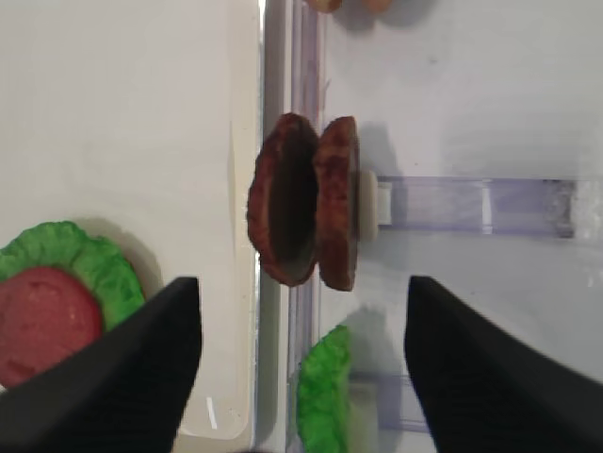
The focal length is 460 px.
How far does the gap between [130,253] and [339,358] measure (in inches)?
6.30

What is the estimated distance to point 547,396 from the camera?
0.066 m

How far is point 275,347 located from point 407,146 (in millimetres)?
156

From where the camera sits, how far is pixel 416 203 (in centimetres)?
28.7

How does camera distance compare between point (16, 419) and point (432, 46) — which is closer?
point (16, 419)

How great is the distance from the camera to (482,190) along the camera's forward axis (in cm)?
28.0

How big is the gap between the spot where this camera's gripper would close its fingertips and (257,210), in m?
0.091

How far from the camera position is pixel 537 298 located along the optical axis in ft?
0.908

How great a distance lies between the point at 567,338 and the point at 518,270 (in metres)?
0.048

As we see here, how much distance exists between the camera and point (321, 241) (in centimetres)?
20.6

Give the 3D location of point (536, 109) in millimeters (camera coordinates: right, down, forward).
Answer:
(137, -61, 273)

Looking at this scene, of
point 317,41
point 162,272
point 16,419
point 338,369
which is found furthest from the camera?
point 162,272

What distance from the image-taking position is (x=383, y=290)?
0.961 feet

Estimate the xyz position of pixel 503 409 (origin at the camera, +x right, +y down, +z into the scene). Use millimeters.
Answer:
(30, 29, 69)

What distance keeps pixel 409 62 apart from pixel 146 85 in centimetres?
17.5

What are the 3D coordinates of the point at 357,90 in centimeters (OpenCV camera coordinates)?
(3.4, -7.7, 29.2)

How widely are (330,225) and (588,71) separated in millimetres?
187

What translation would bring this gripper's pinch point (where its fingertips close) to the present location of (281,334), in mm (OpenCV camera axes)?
(-15, 56, 183)

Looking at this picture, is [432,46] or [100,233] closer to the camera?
[432,46]

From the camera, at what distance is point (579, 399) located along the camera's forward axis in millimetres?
65

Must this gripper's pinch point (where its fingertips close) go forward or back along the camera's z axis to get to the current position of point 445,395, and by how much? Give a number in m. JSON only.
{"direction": "back", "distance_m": 0.028}

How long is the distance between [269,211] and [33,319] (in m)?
0.195

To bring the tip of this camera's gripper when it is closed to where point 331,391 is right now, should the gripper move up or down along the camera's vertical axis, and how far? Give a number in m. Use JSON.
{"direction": "down", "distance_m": 0.084}

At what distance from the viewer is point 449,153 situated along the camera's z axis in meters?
0.283

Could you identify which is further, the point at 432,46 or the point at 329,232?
the point at 432,46

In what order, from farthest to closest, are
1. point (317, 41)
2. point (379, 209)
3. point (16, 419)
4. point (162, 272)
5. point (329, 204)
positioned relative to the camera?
point (162, 272) → point (317, 41) → point (379, 209) → point (329, 204) → point (16, 419)

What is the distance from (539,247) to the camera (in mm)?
276
